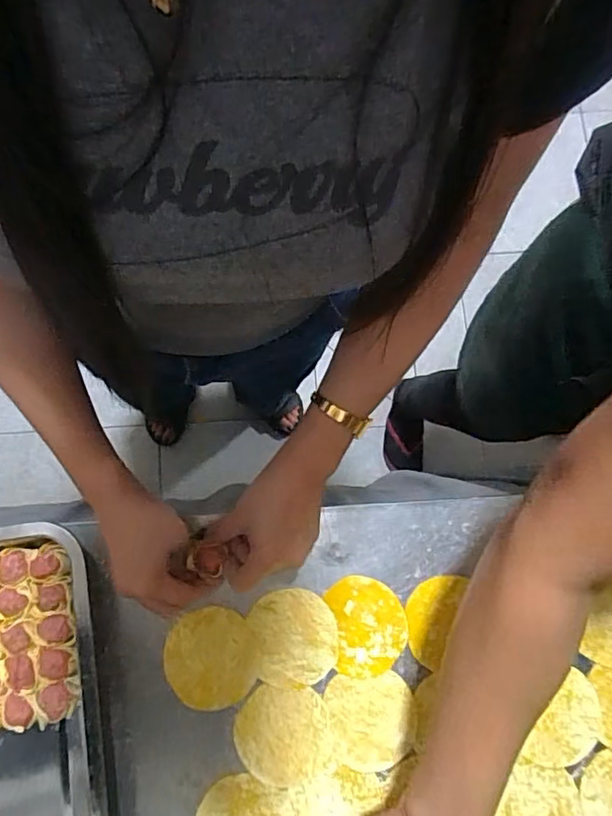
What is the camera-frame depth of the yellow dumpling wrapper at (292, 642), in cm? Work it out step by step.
Edges: (292, 588), (292, 685)
Physical size parallel to the image plane ≈ 8.7 cm
Size in the image = 685 − 588 = 97 px
Focal length ≈ 540 px
Distance = focal length × physical size / size in the image = 540 × 8.7 / 97 = 48.4 cm
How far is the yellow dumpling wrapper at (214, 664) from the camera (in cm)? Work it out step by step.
Edges: (209, 605), (209, 711)
Physical size parallel to the image plane ≈ 9.4 cm
Size in the image = 711 − 605 = 106 px
Distance = focal length × physical size / size in the image = 540 × 9.4 / 106 = 47.9 cm
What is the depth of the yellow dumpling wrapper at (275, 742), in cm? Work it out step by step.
Edges: (281, 686), (281, 788)
Physical size parallel to the image plane ≈ 8.8 cm
Size in the image = 788 − 686 = 102 px
Distance = focal length × physical size / size in the image = 540 × 8.8 / 102 = 46.6 cm
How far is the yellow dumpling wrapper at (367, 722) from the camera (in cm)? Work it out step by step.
Edges: (368, 677), (368, 773)
Physical size parallel to the image plane ≈ 8.3 cm
Size in the image = 773 − 677 = 96 px
Distance = focal length × physical size / size in the image = 540 × 8.3 / 96 = 46.7 cm
